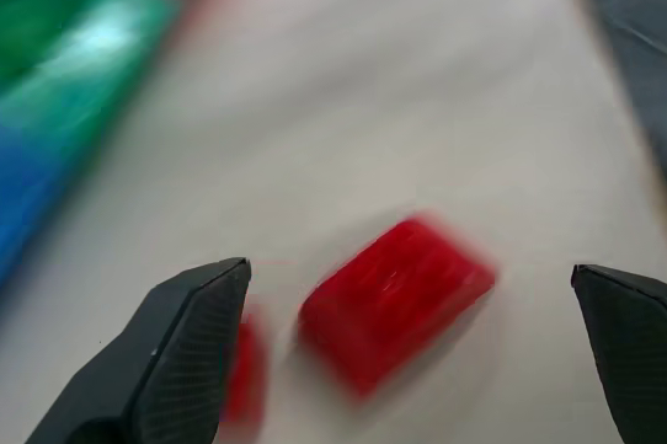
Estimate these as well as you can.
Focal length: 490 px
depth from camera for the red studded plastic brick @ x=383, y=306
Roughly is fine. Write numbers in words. one hundred forty millimetres
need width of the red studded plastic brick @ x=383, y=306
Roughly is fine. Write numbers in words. thirty-six millimetres
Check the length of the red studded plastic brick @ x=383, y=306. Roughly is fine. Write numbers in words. fifty-three millimetres
